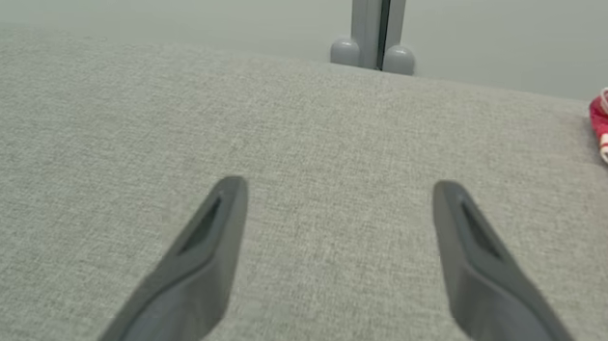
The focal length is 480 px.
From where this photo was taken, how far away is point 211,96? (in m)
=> 0.282m.
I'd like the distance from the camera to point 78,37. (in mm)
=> 365mm.
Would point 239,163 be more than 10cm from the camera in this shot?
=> Yes.
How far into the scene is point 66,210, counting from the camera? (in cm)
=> 20.6cm.
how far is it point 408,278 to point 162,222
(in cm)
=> 10.3cm.
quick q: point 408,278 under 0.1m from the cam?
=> No.
